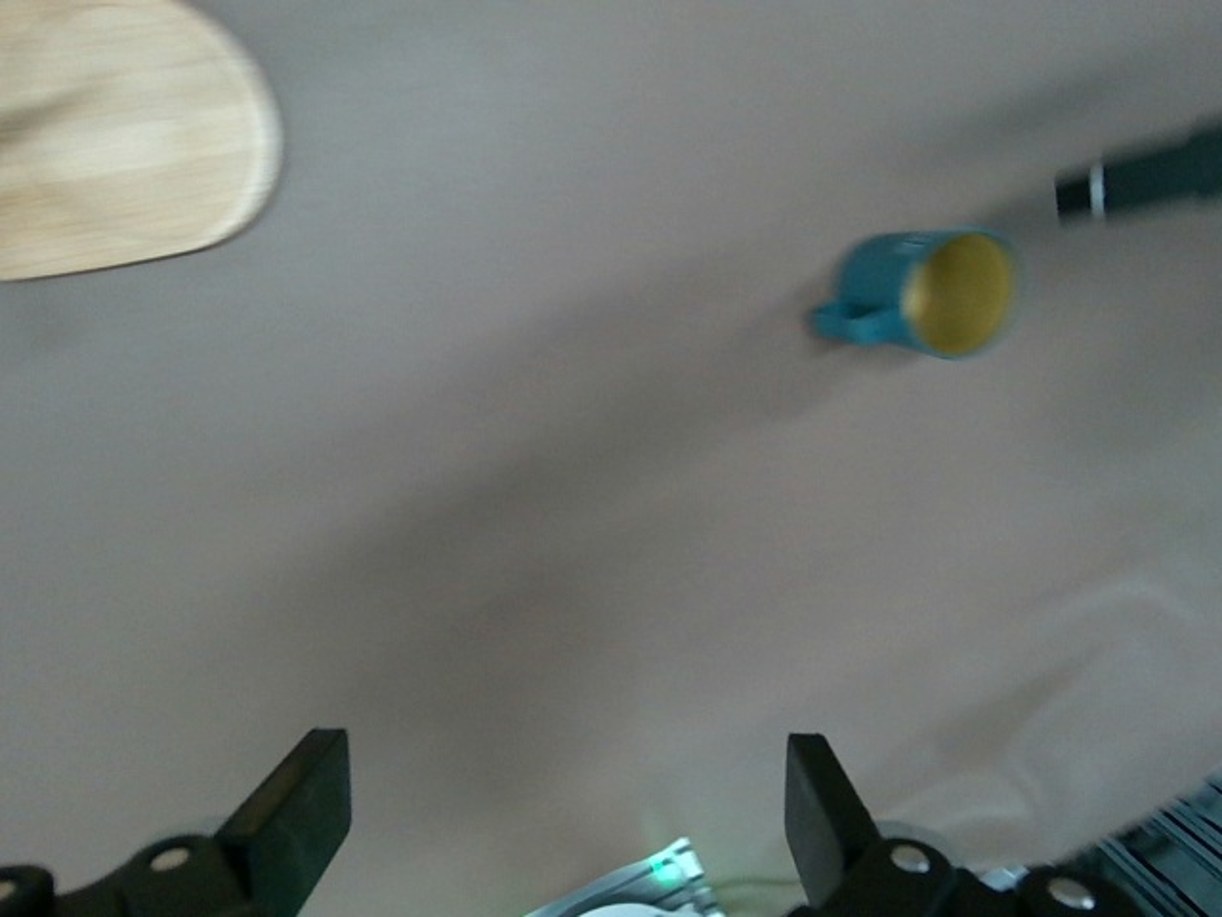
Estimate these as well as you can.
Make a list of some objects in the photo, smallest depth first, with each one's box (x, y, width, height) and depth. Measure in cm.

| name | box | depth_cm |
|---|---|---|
| wooden board | [0, 0, 281, 279] | 40.8 |
| blue mug | [813, 227, 203, 132] | 50.4 |

